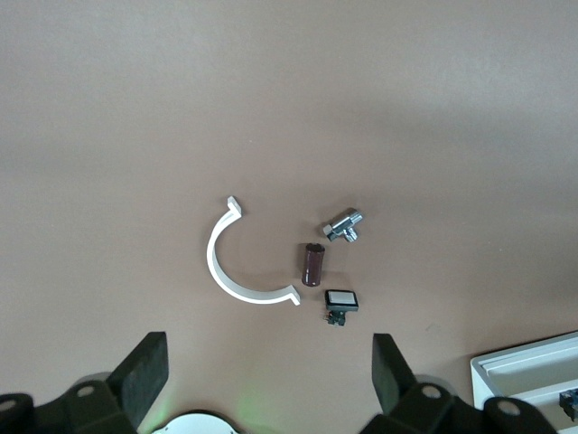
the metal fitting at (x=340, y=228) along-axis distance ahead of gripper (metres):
0.347
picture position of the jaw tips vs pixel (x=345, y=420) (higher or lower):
higher
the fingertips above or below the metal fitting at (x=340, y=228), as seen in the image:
below
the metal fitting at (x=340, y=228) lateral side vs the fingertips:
right
